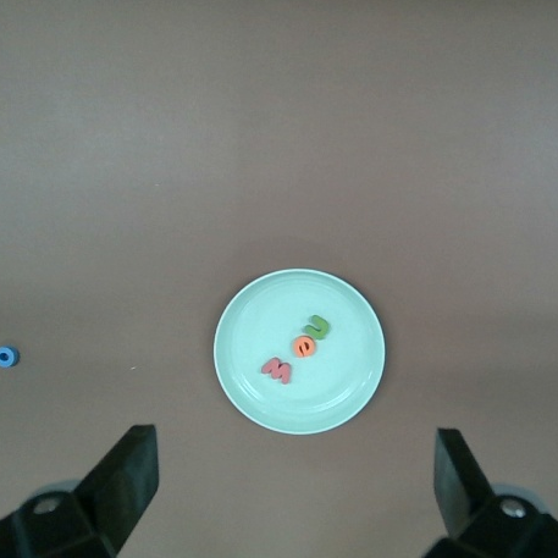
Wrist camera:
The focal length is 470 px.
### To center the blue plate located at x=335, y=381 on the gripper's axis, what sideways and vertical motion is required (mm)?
right: 19, down: 126

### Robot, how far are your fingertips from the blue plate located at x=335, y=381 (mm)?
417

